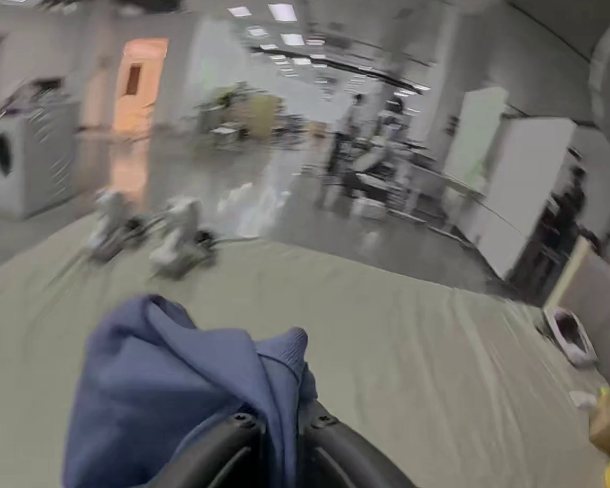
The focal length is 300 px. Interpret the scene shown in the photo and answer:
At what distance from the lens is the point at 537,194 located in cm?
233.2

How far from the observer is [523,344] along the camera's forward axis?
791 mm

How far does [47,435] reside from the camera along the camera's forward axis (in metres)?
0.25

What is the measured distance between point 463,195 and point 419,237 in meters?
1.47

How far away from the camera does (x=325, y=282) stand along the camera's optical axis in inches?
33.35

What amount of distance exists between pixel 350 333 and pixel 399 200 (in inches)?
161.82

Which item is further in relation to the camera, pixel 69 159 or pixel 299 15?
pixel 299 15

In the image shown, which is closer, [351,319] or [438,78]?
[351,319]

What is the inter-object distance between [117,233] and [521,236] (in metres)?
3.18

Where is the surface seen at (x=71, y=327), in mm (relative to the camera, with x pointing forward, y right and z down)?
(447, -453, 152)

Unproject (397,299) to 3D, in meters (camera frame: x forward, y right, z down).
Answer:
(0.862, 0.280, 0.161)

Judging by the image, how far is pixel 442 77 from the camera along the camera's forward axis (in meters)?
5.01

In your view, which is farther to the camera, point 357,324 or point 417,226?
point 417,226

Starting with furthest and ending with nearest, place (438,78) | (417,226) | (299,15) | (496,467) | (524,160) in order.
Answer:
(299,15) → (438,78) → (417,226) → (524,160) → (496,467)

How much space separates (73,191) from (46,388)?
7.898 feet

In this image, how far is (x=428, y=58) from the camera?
6.04 m

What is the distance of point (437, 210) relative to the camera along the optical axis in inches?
195.89

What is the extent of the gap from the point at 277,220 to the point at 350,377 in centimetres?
231.3

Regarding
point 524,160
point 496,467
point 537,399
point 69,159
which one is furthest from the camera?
point 524,160

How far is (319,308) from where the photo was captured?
720mm

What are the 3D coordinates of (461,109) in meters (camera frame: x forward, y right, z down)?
(5.153, 3.134, -2.740)

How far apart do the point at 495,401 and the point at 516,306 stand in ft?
2.28

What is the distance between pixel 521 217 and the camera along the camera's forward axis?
100.63 inches
